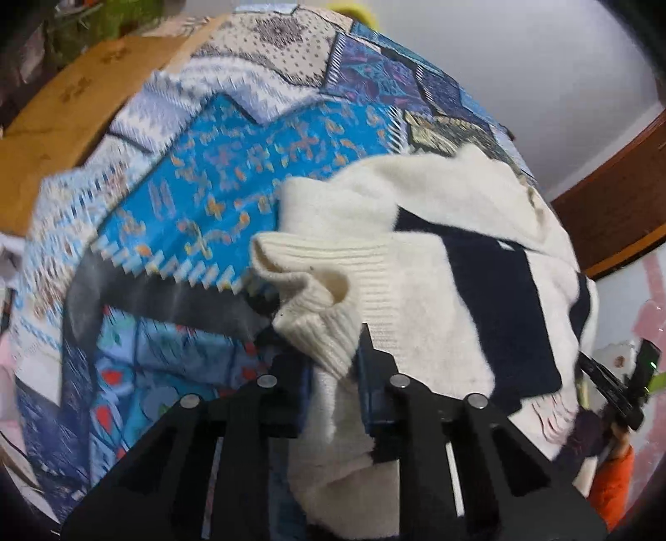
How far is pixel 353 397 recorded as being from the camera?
9.4cm

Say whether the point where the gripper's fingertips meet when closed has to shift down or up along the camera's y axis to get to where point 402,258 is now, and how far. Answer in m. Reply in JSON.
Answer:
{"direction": "up", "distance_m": 0.041}

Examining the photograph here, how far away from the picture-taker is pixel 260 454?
50 millimetres

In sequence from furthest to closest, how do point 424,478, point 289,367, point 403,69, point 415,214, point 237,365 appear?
point 403,69 → point 415,214 → point 237,365 → point 289,367 → point 424,478

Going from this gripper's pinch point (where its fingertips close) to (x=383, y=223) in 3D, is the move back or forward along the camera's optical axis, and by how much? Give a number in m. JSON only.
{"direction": "forward", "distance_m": 0.021}

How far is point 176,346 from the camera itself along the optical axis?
0.122 m

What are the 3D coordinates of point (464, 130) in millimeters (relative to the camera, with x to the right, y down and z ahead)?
(195, -207, 304)

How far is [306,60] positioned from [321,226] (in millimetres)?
376

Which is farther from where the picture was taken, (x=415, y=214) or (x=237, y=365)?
(x=415, y=214)

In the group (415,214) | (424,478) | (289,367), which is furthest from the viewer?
(415,214)

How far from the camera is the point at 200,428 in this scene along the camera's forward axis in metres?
0.057

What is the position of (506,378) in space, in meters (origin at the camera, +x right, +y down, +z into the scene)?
(0.115, 0.073, 0.130)

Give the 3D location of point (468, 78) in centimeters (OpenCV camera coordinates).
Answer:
(76.1, -107.1, 98.9)

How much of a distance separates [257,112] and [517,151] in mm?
609

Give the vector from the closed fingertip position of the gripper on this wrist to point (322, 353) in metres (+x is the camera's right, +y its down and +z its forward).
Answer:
(-0.004, -0.002, -0.036)

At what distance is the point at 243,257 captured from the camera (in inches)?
5.74

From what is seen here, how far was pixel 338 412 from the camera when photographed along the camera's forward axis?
0.091 meters

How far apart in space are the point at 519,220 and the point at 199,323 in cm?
28.0

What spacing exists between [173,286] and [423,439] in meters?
0.144

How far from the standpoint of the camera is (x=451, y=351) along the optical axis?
5.07 inches

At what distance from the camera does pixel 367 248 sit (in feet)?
0.442

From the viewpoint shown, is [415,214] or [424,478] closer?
[424,478]

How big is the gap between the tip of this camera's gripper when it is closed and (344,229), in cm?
5.8

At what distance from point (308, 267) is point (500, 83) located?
5.511ft

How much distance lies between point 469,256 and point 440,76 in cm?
56.2

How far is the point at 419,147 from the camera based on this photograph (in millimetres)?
221

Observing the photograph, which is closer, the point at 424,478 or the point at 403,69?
the point at 424,478
